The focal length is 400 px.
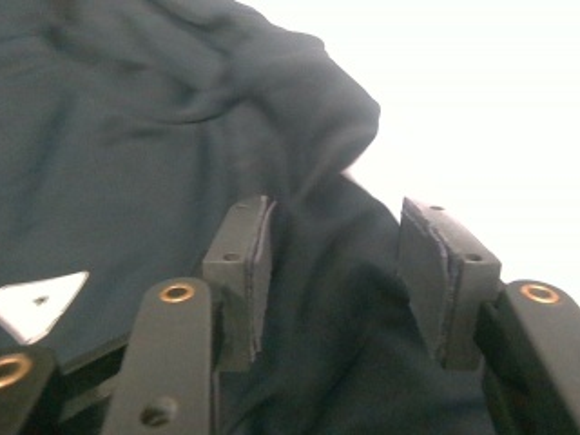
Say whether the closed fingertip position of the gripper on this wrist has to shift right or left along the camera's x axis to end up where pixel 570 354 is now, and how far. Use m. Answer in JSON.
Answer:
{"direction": "right", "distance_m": 0.026}

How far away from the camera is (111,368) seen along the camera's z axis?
64 mm

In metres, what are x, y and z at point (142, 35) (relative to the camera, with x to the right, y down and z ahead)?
(-0.069, -0.086, 0.186)

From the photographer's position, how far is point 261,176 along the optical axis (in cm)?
14.6

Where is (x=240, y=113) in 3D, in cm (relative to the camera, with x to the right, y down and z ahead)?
(-2.1, -4.4, 16.5)

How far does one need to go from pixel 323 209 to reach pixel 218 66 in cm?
8.8

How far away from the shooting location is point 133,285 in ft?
0.400

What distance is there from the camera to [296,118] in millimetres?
159

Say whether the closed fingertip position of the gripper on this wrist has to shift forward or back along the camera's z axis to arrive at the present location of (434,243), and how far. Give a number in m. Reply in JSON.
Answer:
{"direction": "back", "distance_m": 0.032}

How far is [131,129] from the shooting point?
16.6 centimetres

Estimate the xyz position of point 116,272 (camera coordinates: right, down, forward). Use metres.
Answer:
(-0.054, 0.017, 0.125)

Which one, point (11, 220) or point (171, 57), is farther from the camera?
point (171, 57)

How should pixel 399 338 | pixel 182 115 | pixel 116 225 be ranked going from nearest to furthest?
pixel 399 338
pixel 116 225
pixel 182 115

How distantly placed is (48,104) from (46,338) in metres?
0.108

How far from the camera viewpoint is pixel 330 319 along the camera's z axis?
110mm

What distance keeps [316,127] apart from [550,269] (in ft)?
0.338

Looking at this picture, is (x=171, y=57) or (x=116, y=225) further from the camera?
(x=171, y=57)

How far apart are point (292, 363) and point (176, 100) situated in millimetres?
122

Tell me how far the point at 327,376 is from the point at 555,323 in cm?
5.9

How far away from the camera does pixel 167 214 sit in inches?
5.49

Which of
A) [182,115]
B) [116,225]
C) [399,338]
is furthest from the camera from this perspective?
[182,115]

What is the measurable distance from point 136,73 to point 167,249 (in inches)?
3.69

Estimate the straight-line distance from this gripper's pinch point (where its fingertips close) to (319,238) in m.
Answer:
0.017

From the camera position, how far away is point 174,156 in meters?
0.157

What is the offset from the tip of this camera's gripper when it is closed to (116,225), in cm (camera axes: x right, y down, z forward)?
(-7.2, -0.4, 2.5)

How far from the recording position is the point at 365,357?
105mm

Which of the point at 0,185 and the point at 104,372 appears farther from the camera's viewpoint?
the point at 0,185
